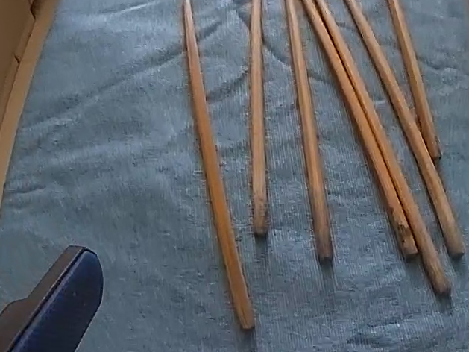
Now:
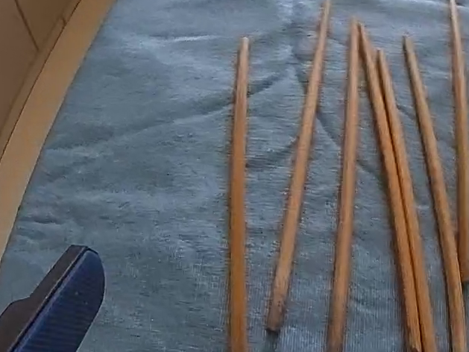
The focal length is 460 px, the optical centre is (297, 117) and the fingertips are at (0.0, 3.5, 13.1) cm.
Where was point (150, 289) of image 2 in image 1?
[139, 224]
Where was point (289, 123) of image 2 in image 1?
[239, 56]
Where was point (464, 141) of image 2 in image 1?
[406, 42]
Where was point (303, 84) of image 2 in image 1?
[246, 22]
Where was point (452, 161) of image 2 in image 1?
[398, 60]
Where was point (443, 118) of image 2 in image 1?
[382, 26]
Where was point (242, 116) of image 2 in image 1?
[195, 58]
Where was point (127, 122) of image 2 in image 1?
[91, 87]
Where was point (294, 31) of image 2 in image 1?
out of view
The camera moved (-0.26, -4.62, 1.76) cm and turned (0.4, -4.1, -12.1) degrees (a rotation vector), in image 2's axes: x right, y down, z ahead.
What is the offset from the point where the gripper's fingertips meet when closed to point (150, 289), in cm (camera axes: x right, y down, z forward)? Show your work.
Same point in image 1: (139, 224)
Lens distortion: too large to triangulate
Depth ~ 21.1 cm
Right of the camera ~ -7.4 cm
Down from the camera ~ 8.7 cm
From the fingertips = (right, down, depth) - fingertips = (-7.4, 8.7, 21.1) - (0.0, 3.5, 13.1) = (-7.4, 5.2, 8.0) cm
Is that point where the fingertips would close? no
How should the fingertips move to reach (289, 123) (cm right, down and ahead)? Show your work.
Same point in image 1: (239, 56)
Lens distortion: small
With the camera's turn undone = (239, 56) rotated by (-0.4, 4.1, 12.1) degrees = (286, 52)
Parallax in y = 52 - 123 = -71 px
Pixels from centre = 52 - 117 = -65 px
Depth = (focal length * move down - pixels from centre * move ahead) / parallax = (460 * (-4.62) - (-65) * 1.76) / (-71) = (-2125.2 - (-114.4)) / (-71) = -2010.8 / (-71) = 28.3 cm
Right of the camera = (x - centre x) * depth / focal length = (289 - 297) * 28.3 / 460 = -0.5 cm
Down from the camera = (y - centre y) * depth / focal length = (123 - 117) * 28.3 / 460 = 0.4 cm
From the fingertips = (right, down, depth) - fingertips = (-0.5, 0.4, 28.3) - (0.0, 3.5, 13.1) = (-0.5, -3.1, 15.2) cm
Is that point where the fingertips would close? no
